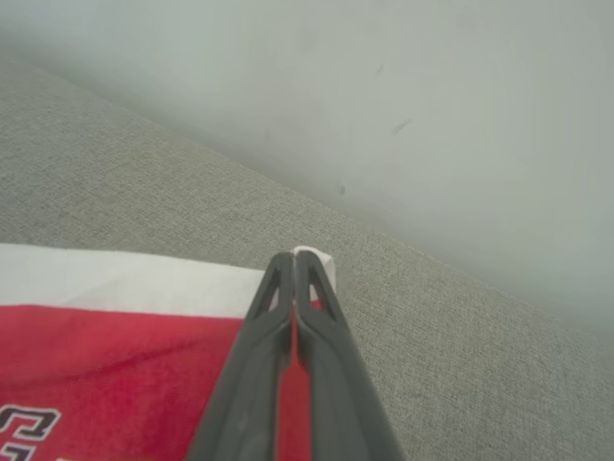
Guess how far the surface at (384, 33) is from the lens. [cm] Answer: roughly 27.6 cm
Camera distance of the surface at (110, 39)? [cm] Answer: roughly 38.9 cm
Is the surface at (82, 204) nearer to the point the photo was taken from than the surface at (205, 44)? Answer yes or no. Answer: yes
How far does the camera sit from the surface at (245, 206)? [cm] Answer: roughly 21.2 cm
